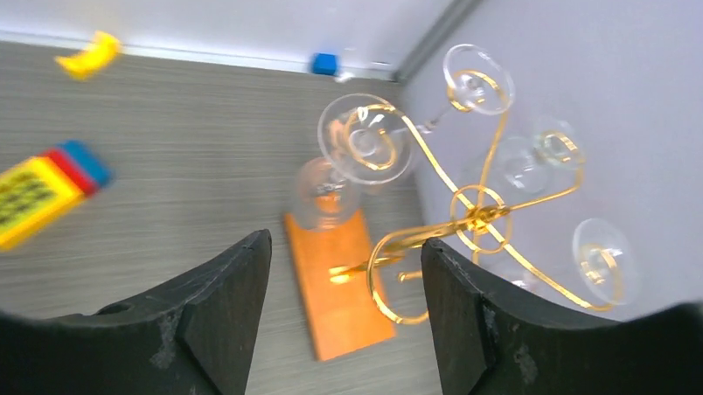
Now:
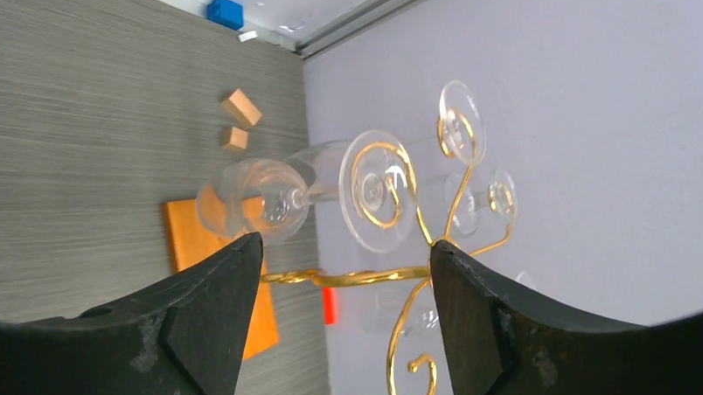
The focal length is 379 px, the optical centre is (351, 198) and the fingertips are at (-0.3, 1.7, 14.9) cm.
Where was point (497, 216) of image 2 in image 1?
[558, 167]
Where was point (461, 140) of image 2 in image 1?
[481, 95]
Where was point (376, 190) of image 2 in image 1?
[366, 139]
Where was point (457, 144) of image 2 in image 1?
[474, 100]
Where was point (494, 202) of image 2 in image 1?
[547, 153]
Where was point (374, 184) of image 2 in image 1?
[364, 136]
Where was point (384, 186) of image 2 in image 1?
[374, 135]
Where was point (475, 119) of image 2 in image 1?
[495, 71]
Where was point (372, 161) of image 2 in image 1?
[358, 119]
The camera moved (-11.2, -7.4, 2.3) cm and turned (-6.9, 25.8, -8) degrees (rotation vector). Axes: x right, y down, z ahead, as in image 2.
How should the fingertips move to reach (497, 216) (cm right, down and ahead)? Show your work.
Same point in image 1: (558, 167)
Lens distortion: small
Without the rotation = (558, 167) rotated by (6.9, -25.8, 8) degrees = (376, 141)
Disparity in x = 376 - 497 = -121 px
Pixels from centre = 376 - 351 = 25 px
Depth = (focal length × move right - pixels from centre × move ahead) / disparity = (379 × (-11.2) - 25 × 2.3) / (-121) = (-4244.8 - 57.5) / (-121) = -4302.3 / (-121) = 35.6 cm
Right of the camera = (x - centre x) × depth / focal length = (497 - 351) × 35.6 / 379 = 13.7 cm
Down from the camera = (y - centre y) × depth / focal length = (216 - 198) × 35.6 / 379 = 1.7 cm
From the fingertips = (right, down, depth) - fingertips = (13.7, 1.7, 35.6) - (-0.3, 1.7, 14.9) = (14.0, 0.0, 20.7) cm
Would the fingertips close on that exact spot? no
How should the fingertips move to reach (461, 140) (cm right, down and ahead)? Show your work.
Same point in image 1: (481, 95)
Lens distortion: small
Without the rotation = (481, 95) rotated by (6.9, -25.8, 8) degrees = (323, 58)
Disparity in x = 323 - 461 = -138 px
Pixels from centre = 323 - 351 = -28 px
Depth = (focal length × move right - pixels from centre × move ahead) / disparity = (379 × (-11.2) - (-28) × 2.3) / (-138) = (-4244.8 - (-64.4)) / (-138) = -4180.4 / (-138) = 30.3 cm
Right of the camera = (x - centre x) × depth / focal length = (461 - 351) × 30.3 / 379 = 8.8 cm
Down from the camera = (y - centre y) × depth / focal length = (140 - 198) × 30.3 / 379 = -4.6 cm
From the fingertips = (right, down, depth) - fingertips = (8.8, -4.6, 30.3) - (-0.3, 1.7, 14.9) = (9.1, -6.3, 15.4) cm
Would the fingertips close on that exact spot? no
